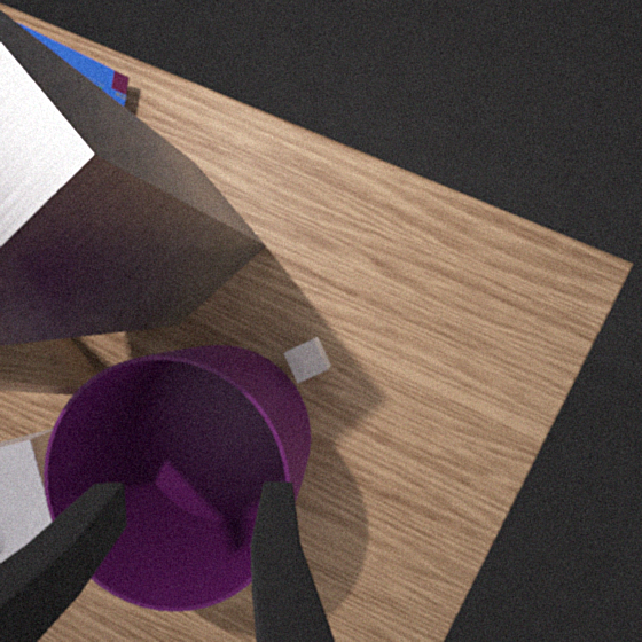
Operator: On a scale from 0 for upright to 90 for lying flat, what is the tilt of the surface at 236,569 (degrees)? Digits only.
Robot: 1
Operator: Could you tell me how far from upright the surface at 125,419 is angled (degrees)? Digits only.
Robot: 3
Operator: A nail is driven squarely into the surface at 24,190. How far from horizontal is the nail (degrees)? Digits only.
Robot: 90
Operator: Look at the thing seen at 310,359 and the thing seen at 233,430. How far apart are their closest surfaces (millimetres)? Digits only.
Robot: 7
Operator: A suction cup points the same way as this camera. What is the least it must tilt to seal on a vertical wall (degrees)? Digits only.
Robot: 83
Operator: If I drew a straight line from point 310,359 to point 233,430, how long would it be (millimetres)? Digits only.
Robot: 88
